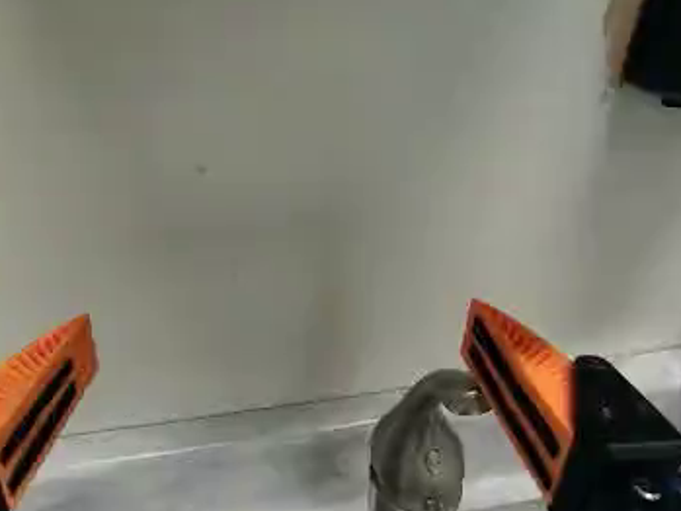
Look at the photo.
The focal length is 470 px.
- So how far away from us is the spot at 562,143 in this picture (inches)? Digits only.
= 12.1
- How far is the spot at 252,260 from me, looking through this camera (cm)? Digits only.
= 29.1
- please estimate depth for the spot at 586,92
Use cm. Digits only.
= 29.0
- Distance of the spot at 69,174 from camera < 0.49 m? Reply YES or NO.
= YES
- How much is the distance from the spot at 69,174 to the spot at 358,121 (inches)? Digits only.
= 6.2
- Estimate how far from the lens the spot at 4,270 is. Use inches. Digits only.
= 9.7
